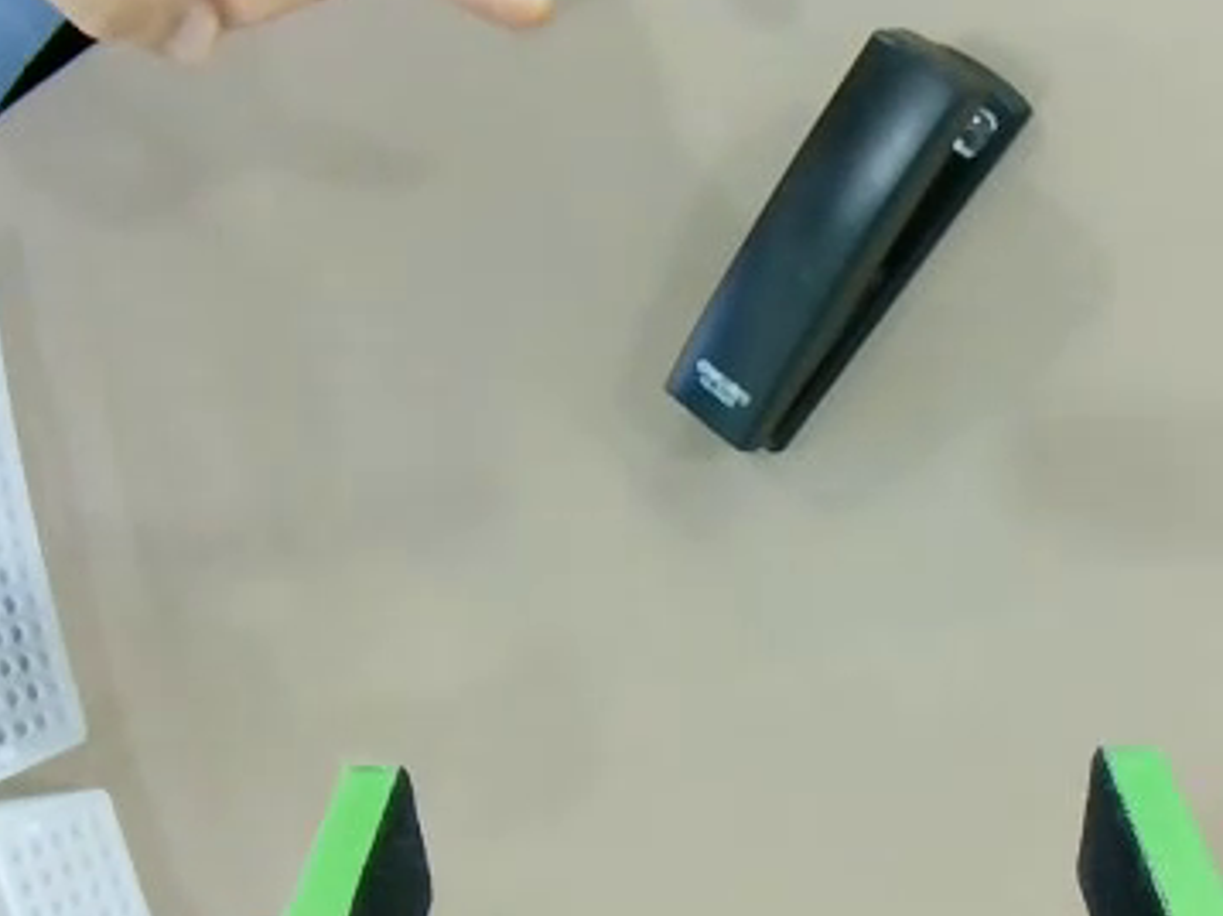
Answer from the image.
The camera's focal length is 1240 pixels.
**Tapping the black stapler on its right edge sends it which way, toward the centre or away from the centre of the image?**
Toward the centre.

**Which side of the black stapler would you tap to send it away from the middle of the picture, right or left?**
Left.

